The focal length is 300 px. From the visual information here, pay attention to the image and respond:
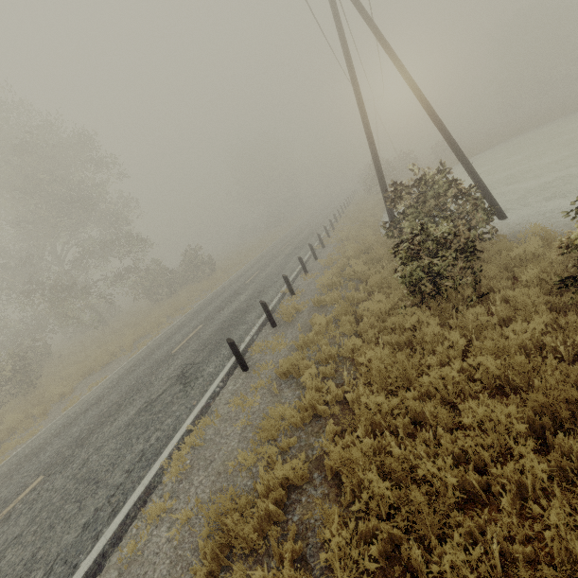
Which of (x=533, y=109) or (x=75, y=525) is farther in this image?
(x=533, y=109)

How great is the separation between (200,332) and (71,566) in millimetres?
8529

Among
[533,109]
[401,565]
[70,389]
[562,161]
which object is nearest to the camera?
[401,565]

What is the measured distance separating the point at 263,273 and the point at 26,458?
1307 centimetres

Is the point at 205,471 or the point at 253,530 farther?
the point at 205,471

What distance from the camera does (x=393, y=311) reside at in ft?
25.6

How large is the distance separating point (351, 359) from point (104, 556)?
5.41 m

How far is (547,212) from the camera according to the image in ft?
34.5

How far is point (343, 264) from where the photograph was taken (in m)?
13.5

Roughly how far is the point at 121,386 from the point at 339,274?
9.18m

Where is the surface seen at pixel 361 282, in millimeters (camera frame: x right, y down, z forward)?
(2694, -247, 11257)

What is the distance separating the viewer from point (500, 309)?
20.0 ft

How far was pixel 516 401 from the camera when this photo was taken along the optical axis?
4359 mm

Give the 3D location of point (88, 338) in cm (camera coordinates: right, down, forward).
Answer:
(-1622, 397, 2429)

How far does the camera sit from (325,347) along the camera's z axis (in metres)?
7.13

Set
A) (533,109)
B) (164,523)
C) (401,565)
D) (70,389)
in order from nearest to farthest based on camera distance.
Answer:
(401,565)
(164,523)
(70,389)
(533,109)

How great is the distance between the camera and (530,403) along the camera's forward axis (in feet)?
12.6

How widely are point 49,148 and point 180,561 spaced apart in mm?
29711

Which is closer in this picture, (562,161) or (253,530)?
(253,530)

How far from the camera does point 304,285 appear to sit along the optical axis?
45.2ft

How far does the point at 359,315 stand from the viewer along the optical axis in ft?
27.7

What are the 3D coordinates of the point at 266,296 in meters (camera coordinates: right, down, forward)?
(-1.05, 0.35, 13.89)
